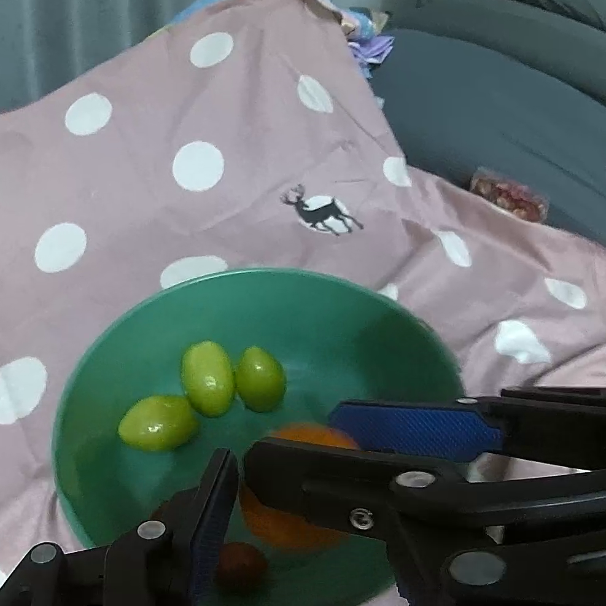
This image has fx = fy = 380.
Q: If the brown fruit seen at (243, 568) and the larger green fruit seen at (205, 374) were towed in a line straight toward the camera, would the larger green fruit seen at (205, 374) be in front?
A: No.
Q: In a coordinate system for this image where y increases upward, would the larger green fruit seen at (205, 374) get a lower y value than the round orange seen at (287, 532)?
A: No.
